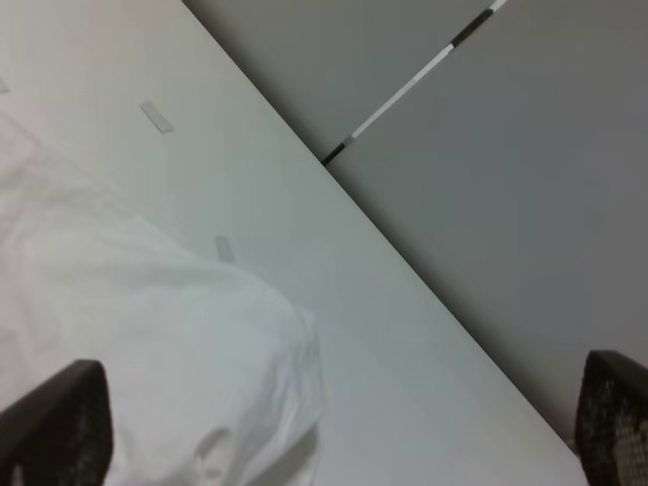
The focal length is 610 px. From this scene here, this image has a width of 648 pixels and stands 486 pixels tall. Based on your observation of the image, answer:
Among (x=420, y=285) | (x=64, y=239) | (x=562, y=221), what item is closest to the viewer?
(x=64, y=239)

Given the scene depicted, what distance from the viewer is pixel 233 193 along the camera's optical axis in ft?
1.803

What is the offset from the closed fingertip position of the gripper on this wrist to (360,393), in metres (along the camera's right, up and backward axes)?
(0.028, -0.103, -0.427)

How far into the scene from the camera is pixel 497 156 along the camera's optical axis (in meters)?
0.532

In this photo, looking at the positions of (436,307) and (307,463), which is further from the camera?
(436,307)

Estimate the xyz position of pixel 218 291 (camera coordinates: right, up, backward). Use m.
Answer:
(-0.088, -0.038, -0.499)

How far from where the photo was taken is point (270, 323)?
0.515m

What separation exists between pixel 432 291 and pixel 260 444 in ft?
0.927

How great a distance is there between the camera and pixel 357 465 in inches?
20.29

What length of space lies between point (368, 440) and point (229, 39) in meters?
0.407

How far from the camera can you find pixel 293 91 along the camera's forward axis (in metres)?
0.615

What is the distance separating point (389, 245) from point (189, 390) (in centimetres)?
27.8

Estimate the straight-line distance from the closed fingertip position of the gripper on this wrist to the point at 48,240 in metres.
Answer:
0.368

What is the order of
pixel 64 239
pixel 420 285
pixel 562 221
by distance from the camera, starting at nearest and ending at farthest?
pixel 64 239 → pixel 562 221 → pixel 420 285

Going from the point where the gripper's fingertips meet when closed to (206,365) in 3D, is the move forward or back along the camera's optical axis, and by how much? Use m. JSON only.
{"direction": "forward", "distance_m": 0.345}

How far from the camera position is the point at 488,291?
0.629 metres

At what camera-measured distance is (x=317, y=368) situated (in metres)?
0.525

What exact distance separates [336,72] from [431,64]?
3.84 inches

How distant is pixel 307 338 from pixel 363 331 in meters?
0.069

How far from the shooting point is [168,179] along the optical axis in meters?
0.516

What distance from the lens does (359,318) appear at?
58.0 cm

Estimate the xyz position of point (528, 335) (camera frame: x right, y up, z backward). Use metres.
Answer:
(0.206, -0.094, -0.635)

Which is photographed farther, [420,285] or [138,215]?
[420,285]

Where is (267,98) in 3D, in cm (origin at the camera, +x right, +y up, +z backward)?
(-6.1, 15.0, -63.9)

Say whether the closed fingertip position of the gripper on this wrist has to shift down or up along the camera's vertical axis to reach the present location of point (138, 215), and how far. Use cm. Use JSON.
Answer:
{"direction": "up", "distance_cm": 5.2}

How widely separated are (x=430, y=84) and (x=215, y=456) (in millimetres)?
341
